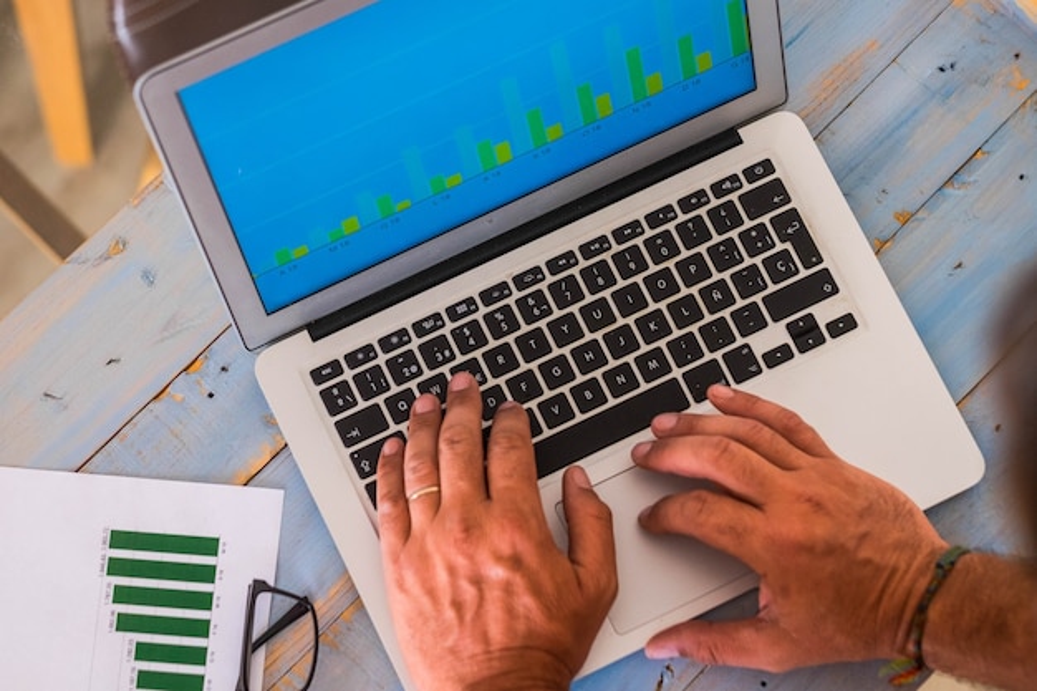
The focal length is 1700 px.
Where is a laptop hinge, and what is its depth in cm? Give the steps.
Location: (525, 232)
Opposite edges: (310, 335), (741, 136)
Size in pixels = √((741 - 310)² + (335 - 136)²) = 475 px
Physical size ≈ 25.4 cm
Distance from the camera = focal length × physical size / size in pixels = 1700 × 25.4 / 475 = 90.9 cm
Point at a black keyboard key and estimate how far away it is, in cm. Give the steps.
Location: (608, 426)
Opposite edges: (537, 463), (681, 390)
Size in pixels = √((681 - 537)² + (463 - 390)²) = 161 px
Physical size ≈ 8.5 cm
Distance from the camera = focal length × physical size / size in pixels = 1700 × 8.5 / 161 = 89.8 cm
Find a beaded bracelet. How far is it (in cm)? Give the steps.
Location: (918, 622)
Opposite edges: (897, 685), (955, 546)
Size in pixels = √((955 - 897)² + (685 - 546)²) = 151 px
Physical size ≈ 7.8 cm
Distance from the camera = focal length × physical size / size in pixels = 1700 × 7.8 / 151 = 87.8 cm
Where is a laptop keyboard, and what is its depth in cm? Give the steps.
Location: (608, 325)
Opposite edges: (330, 415), (822, 260)
Size in pixels = √((822 - 330)² + (415 - 260)²) = 516 px
Physical size ≈ 27.2 cm
Distance from the camera = focal length × physical size / size in pixels = 1700 × 27.2 / 516 = 89.6 cm
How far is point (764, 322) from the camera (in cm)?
89.7
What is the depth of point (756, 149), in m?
0.918
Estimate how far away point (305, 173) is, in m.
0.836
